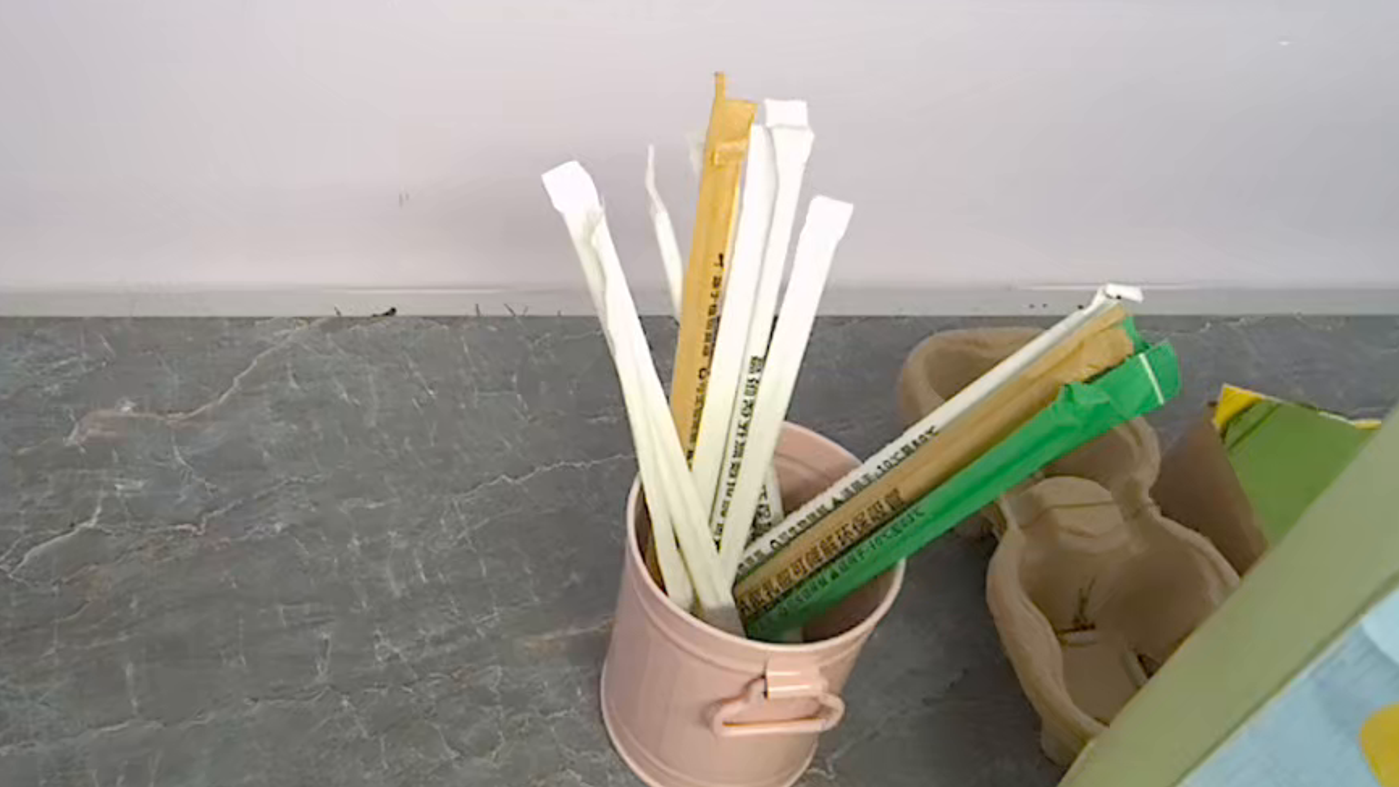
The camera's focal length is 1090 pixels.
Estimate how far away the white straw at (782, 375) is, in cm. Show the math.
Real size ≈ 12.7 cm
Edge pixels: (730, 566), (832, 198)
Size in the image = √((832 - 730)² + (566 - 198)²) = 382 px
Distance = focal length · real size / size in the image = 1090 · 12.7 / 382 = 36.2 cm
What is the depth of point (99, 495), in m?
0.500
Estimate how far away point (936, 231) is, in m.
0.630
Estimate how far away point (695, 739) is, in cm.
39.3
